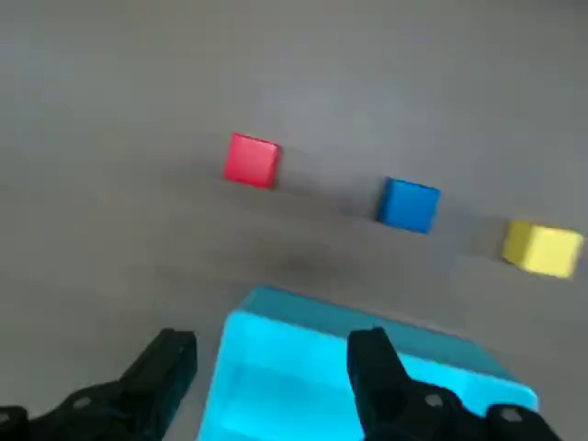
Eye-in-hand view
[request] Which direction should the blue block located at (407, 202) be nudged, left or right, to bring it sideways toward the yellow block located at (546, 250) in the picture?
[reply] right
[request] Dragging a cursor across the photo from the left edge to the right edge, which would it pass first, the yellow block located at (546, 250) or the red block located at (252, 161)?
[reply] the red block
[request] If a zoomed-in crop is centered on the red block located at (252, 161) and I want it on the blue block located at (407, 202) instead, which way do I slide the crop, right or left?
[reply] right
